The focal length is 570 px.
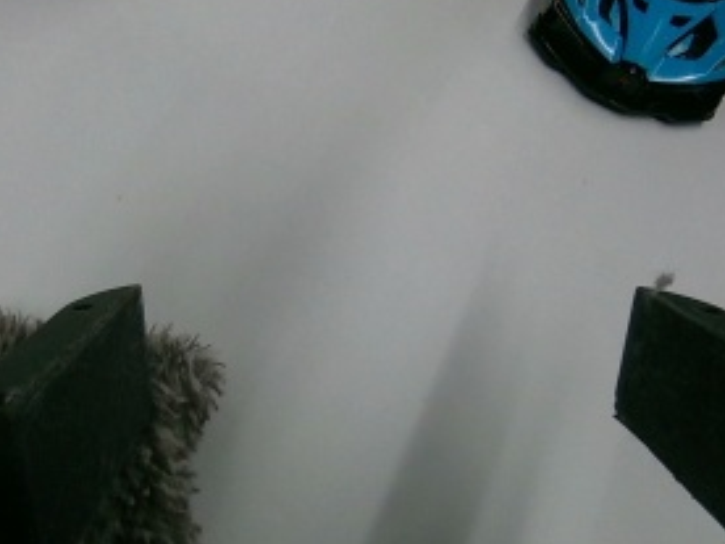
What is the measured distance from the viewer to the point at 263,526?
0.404ft

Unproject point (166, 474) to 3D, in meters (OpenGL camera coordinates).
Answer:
(-0.034, -0.035, -0.098)

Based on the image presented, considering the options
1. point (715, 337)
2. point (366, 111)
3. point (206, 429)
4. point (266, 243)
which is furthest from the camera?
point (366, 111)

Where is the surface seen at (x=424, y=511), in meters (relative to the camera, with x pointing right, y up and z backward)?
(0.014, -0.055, -0.131)

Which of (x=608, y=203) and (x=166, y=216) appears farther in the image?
(x=608, y=203)

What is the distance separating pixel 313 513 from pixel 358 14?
155 millimetres

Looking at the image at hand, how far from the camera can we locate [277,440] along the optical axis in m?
0.131

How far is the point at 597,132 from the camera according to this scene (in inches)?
7.38

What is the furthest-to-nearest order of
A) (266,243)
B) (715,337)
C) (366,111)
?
(366,111) → (266,243) → (715,337)

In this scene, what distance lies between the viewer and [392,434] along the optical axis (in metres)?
0.136

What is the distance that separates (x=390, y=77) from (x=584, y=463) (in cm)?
12.5

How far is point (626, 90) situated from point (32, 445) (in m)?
0.187

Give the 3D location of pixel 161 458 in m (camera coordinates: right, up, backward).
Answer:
(-0.035, -0.032, -0.097)

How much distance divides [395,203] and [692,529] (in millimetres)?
110

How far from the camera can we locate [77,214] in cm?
14.5

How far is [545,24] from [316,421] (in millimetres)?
149

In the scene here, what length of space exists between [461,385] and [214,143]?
9.5cm

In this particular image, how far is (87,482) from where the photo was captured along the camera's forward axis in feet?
0.237

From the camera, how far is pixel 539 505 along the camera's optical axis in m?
0.136

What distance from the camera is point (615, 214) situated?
0.575 feet

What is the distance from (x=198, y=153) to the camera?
0.159 metres

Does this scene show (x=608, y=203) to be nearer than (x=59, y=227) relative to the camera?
No
